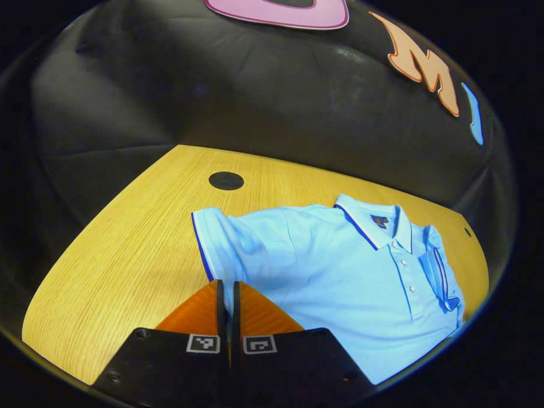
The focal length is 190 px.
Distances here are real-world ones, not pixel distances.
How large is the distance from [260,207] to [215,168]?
0.13 m

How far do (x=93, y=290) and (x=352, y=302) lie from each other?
0.782 feet

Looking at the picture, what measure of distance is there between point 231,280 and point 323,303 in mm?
89

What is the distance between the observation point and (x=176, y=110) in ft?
0.99

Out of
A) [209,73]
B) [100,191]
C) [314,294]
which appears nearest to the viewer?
[314,294]

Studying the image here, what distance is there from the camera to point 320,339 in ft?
0.20

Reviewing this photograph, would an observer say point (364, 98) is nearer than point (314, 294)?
No

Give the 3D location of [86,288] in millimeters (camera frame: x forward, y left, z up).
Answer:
(87, 150, -84)

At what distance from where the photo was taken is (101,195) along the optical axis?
1.103 feet

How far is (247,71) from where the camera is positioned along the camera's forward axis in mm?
265

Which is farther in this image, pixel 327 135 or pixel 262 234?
pixel 327 135

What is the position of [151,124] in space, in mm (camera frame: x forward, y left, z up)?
(303, 236, 190)

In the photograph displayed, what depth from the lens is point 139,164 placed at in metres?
0.33

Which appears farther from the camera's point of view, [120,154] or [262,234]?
[120,154]

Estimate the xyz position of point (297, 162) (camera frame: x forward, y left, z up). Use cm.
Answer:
(40.5, -5.8, 10.1)

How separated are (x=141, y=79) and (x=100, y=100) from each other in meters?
0.10

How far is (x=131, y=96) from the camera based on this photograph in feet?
0.80

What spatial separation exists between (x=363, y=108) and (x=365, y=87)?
2.17 inches

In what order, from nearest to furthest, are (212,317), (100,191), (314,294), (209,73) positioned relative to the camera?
1. (212,317)
2. (314,294)
3. (209,73)
4. (100,191)

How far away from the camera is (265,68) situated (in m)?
0.26

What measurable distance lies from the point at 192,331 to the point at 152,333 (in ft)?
0.07

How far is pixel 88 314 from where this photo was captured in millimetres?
70

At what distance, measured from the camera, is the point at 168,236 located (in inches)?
6.64
